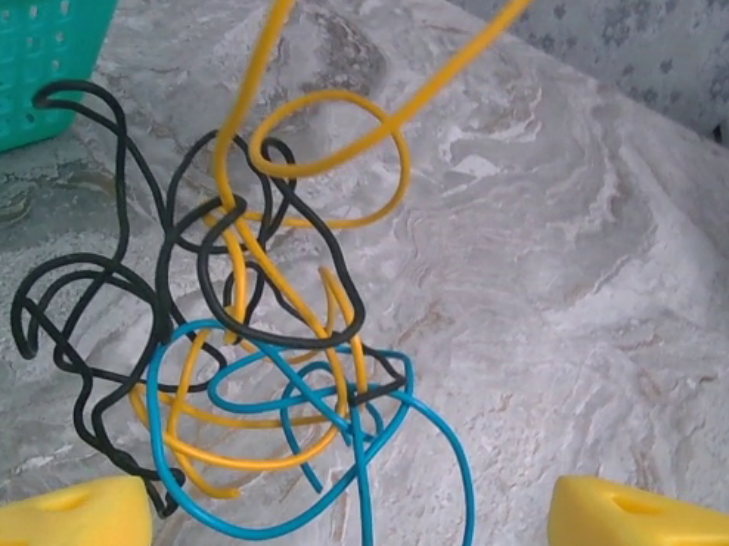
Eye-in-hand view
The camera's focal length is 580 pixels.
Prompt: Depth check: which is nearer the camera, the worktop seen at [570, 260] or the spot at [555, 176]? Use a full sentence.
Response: Of the spot at [555, 176] and the worktop seen at [570, 260], the one nearer the lens is the worktop seen at [570, 260].

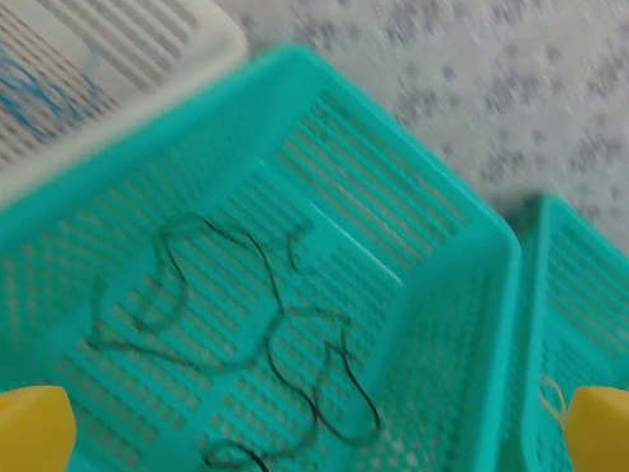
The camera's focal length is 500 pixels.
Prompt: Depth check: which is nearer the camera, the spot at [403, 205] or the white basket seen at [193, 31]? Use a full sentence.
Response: Of the white basket seen at [193, 31] and the spot at [403, 205], the one nearer the lens is the white basket seen at [193, 31].

